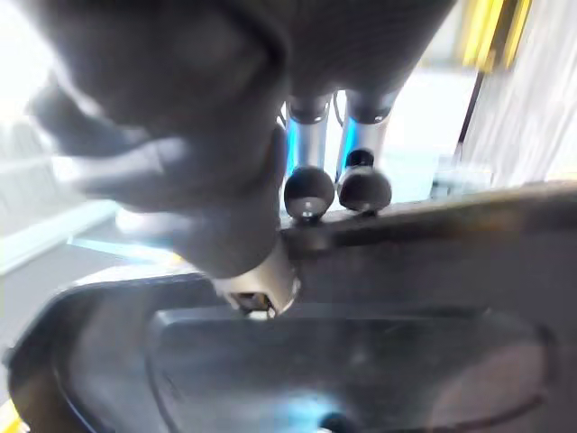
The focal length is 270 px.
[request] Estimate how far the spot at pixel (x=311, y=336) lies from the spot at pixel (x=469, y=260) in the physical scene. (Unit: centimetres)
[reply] 7.5
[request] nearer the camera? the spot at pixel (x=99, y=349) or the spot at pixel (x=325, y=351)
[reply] spot at pixel (x=325, y=351)
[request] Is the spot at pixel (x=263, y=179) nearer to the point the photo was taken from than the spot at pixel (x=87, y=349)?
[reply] yes
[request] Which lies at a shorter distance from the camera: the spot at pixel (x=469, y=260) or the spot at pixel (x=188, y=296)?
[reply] spot at pixel (x=469, y=260)
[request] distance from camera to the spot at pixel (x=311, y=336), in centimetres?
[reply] 12.9
